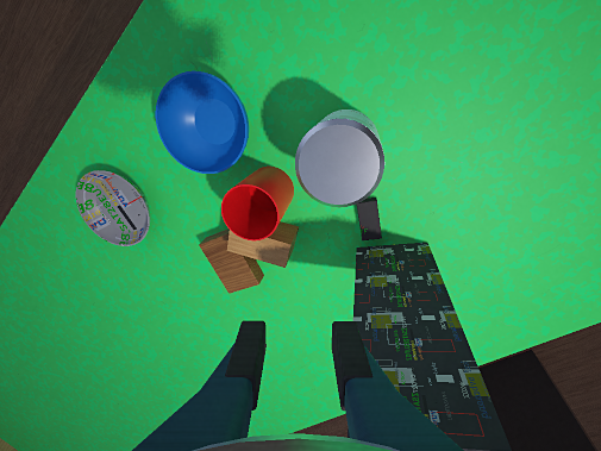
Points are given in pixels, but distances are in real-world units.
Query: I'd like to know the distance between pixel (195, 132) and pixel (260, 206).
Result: 12 centimeters
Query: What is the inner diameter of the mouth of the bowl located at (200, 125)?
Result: 10 centimeters
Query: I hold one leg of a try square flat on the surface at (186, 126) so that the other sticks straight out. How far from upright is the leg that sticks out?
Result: 38°
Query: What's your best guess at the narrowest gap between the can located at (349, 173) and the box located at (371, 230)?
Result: 3 centimeters
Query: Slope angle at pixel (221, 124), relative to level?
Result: 0°
